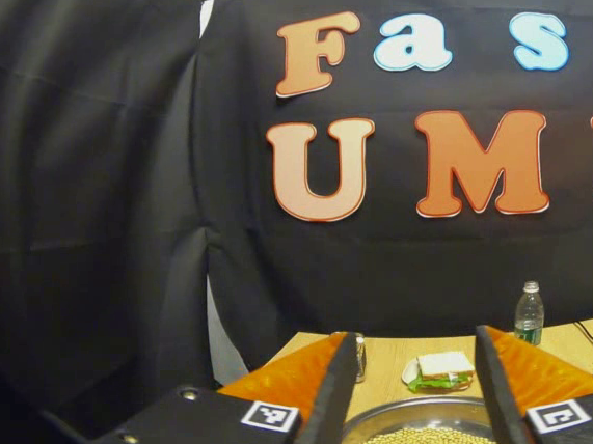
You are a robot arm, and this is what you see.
How distant is the bottle @ (528, 313) from the spot at pixel (287, 175) (millimetres)? Tell me briefly.
Answer: ~710 mm
How far off is the sandwich @ (440, 371) from whoever took this picture (millimetres)? Tell me briefly.
Answer: Depth: 549 mm.
Check if the spot at pixel (370, 72) is closer to camera than the spot at pixel (224, 32). Return a boolean.
Answer: True
the bottle @ (528, 313) or the spot at pixel (482, 162) nearer to camera
Answer in a sentence.
Answer: The bottle @ (528, 313) is closest.
How much distance separates the camera from the spot at pixel (316, 95) (millimetres)? Answer in a sentence.
Answer: I'd estimate 865 mm.
Please estimate how far the spot at pixel (224, 32) lies from the sandwich @ (440, 371). (in millimetres) Tell me briefly.
Answer: Straight line: 1225 mm.
what is distance of the spot at pixel (287, 175) to the camera
(in millimetres) Answer in a sentence.
Answer: The spot at pixel (287, 175) sits about 916 mm away.
